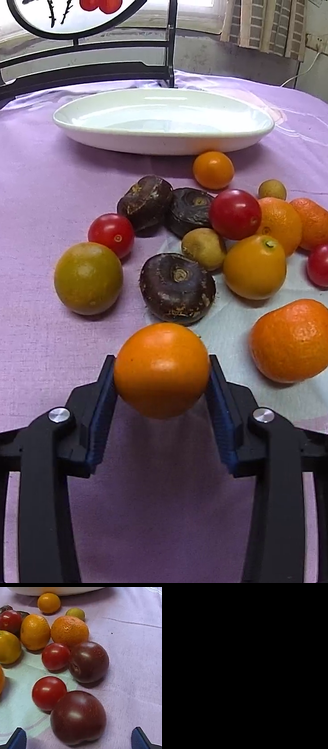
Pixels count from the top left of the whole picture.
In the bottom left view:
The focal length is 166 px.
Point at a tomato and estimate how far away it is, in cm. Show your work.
Location: (49, 692)
Endpoints: (36, 705), (58, 678)
Span in the image = √((58 - 36)² + (705 - 678)²) = 35 px
Actual span ≈ 2.9 cm
Depth = focal length × actual span / span in the image = 166 × 2.9 / 35 = 13.8 cm
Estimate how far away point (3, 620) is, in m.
0.169
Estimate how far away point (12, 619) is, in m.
0.170
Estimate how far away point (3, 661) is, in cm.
17.0
